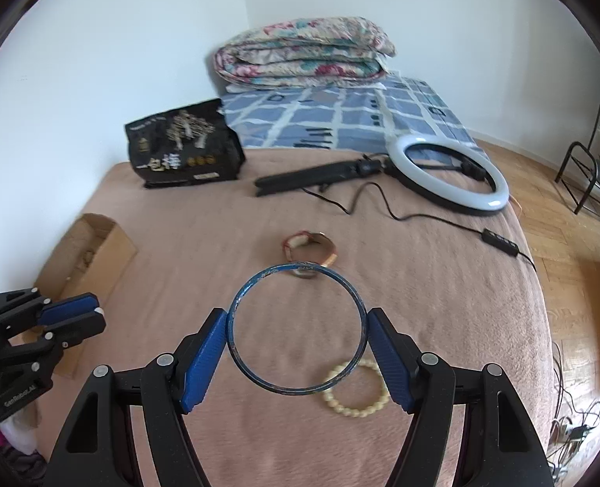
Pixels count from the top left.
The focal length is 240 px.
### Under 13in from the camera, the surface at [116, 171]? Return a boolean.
False

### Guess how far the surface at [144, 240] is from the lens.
13.3in.

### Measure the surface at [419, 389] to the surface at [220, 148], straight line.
15.9in.

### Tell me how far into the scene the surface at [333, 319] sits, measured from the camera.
9.2in.

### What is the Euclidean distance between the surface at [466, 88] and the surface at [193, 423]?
67.5in.

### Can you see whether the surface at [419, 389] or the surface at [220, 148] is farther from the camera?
The surface at [220, 148].

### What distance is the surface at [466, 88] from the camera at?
36.7in.

